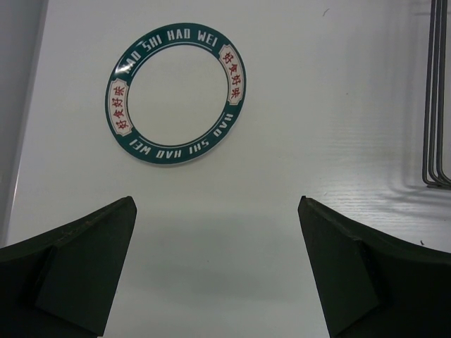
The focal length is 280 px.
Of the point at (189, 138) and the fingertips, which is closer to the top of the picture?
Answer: the point at (189, 138)
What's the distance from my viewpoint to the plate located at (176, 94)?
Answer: approx. 13.6 inches
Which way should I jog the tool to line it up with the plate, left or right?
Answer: left
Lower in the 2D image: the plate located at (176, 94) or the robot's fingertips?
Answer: the robot's fingertips
